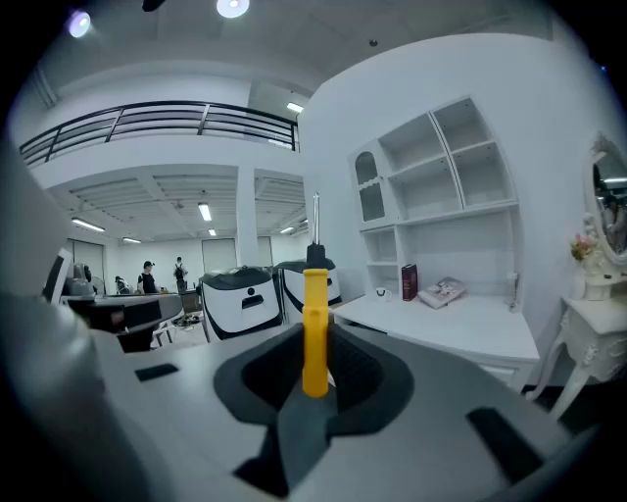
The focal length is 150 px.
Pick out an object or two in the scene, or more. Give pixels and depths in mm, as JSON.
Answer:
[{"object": "screwdriver", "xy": [313, 328], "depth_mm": 102}]

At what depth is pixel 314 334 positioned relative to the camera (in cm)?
10.1

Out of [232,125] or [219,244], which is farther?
[219,244]

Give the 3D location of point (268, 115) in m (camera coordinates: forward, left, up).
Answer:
(2.130, 0.902, 2.534)

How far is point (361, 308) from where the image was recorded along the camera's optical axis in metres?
0.895

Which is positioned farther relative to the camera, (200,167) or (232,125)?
(232,125)

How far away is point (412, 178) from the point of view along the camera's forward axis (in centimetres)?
88.7

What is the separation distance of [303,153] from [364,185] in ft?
5.753

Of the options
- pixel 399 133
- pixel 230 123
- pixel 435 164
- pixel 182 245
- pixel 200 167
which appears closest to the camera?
pixel 435 164

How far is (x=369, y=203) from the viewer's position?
3.355ft

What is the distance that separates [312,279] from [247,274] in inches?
40.67

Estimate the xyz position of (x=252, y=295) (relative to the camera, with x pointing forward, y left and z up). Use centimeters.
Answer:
(98.7, 46.4, -32.4)

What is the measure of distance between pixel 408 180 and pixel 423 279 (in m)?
0.741

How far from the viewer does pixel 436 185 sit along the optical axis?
810mm

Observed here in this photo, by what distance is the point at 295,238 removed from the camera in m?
5.177

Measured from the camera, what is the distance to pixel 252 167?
1.798 meters

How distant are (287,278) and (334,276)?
0.471 metres

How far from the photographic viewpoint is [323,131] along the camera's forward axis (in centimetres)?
172.3
